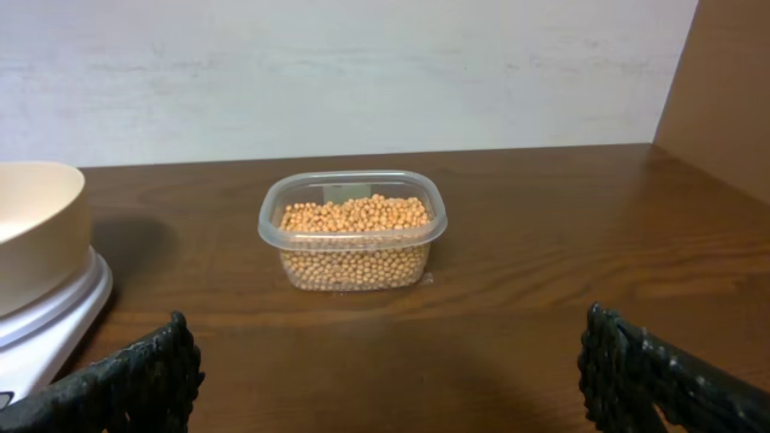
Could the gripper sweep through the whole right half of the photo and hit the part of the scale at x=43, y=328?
no
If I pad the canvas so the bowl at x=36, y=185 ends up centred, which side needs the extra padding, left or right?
left
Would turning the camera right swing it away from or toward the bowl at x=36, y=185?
away from
